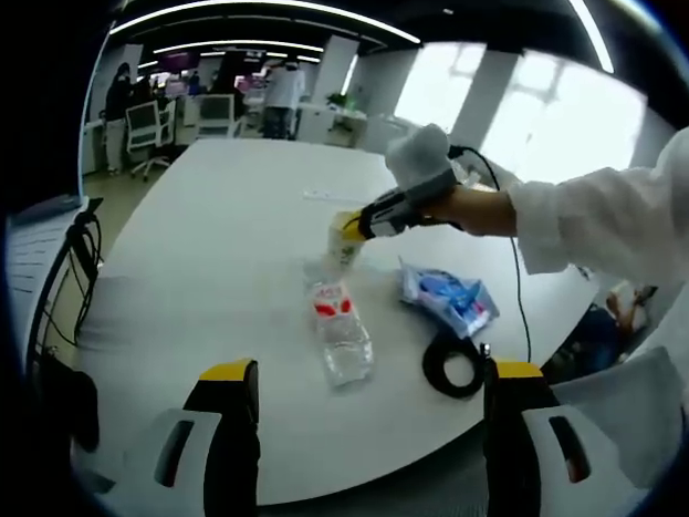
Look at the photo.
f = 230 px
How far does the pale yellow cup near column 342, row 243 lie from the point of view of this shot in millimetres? About 369 millimeters from the camera.
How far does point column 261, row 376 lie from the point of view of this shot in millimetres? About 233 millimeters from the camera.
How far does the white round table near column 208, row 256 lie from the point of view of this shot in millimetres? About 350 millimeters from the camera.
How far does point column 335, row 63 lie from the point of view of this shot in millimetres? About 4196 millimeters from the camera.
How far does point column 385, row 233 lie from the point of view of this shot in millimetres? About 292 millimeters from the camera.
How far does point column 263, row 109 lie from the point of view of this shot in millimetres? About 2329 millimeters from the camera.
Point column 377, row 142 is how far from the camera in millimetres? Point column 377, row 142 sits about 2033 millimeters away.
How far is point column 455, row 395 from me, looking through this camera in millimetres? I'd estimate 253 millimeters.
